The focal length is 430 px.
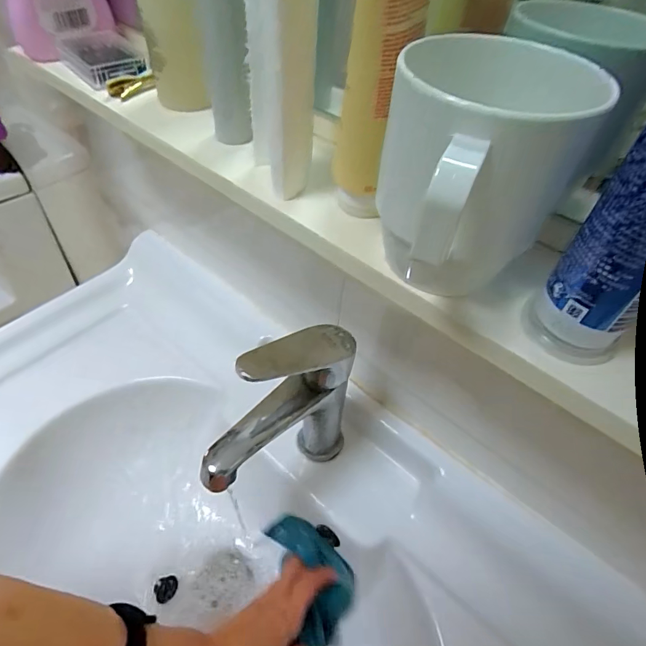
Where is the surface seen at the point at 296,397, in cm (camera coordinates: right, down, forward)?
(-2.4, 6.8, 39.1)

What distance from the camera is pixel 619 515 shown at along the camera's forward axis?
38.8 centimetres

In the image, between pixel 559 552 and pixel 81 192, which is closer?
pixel 559 552

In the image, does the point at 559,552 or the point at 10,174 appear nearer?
the point at 559,552

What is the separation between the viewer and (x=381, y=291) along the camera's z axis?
24.1cm

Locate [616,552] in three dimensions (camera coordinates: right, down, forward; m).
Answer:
(0.263, 0.206, 0.389)

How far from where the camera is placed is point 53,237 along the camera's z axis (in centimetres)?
110.9

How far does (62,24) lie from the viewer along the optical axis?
385mm

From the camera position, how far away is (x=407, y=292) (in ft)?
0.757

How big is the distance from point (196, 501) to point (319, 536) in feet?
0.616

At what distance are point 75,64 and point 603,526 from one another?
0.614 metres

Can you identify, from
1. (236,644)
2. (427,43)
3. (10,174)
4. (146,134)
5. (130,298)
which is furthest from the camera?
(10,174)

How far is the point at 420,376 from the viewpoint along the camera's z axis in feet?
1.433

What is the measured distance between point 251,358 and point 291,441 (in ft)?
0.735

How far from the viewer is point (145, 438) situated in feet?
1.900

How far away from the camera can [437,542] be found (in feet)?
1.472

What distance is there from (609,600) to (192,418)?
0.489m

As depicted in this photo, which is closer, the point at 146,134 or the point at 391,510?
the point at 146,134

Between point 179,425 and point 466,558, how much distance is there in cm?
38.2

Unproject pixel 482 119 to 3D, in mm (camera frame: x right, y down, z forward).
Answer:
(54, -70, 148)

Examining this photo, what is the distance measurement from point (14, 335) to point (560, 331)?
2.141ft

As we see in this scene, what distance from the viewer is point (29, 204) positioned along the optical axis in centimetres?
106.9

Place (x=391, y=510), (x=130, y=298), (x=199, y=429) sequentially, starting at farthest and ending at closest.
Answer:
(x=130, y=298) > (x=199, y=429) > (x=391, y=510)
